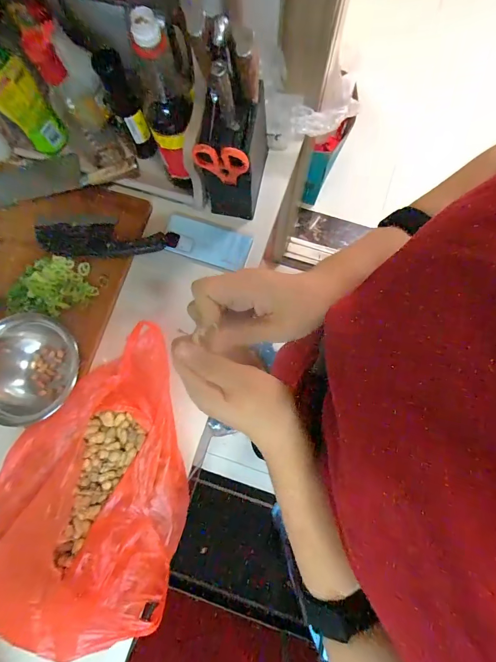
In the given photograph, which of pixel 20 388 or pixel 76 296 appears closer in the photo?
pixel 20 388

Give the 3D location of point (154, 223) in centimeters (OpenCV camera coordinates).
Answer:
(-17.6, -20.2, 63.7)

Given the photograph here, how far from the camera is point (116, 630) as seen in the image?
15.73 inches

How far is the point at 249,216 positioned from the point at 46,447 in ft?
1.675

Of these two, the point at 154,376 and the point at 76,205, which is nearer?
the point at 154,376

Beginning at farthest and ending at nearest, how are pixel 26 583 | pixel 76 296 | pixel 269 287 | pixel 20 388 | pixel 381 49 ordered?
pixel 381 49, pixel 76 296, pixel 20 388, pixel 26 583, pixel 269 287

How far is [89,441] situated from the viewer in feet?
1.714

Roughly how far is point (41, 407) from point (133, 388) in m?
0.157

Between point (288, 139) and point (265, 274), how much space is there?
1.642 feet

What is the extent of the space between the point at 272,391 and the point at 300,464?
0.057 m

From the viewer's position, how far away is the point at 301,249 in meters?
1.445

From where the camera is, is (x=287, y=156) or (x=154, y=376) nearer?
(x=154, y=376)

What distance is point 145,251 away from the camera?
2.049 ft

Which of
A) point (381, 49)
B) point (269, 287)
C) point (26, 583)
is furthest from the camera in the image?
point (381, 49)

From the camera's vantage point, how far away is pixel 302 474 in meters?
0.250

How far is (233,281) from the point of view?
10.15 inches

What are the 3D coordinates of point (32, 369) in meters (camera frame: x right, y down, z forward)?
(-0.370, 0.067, 0.579)

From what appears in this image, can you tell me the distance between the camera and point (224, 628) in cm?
86.8

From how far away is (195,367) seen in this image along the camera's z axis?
0.844 feet

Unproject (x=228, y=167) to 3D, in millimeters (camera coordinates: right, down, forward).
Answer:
(-28, -238, 490)

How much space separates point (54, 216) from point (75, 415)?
39.9 cm

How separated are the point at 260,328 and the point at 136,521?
1.287 feet

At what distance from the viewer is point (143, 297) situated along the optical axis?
0.598 meters
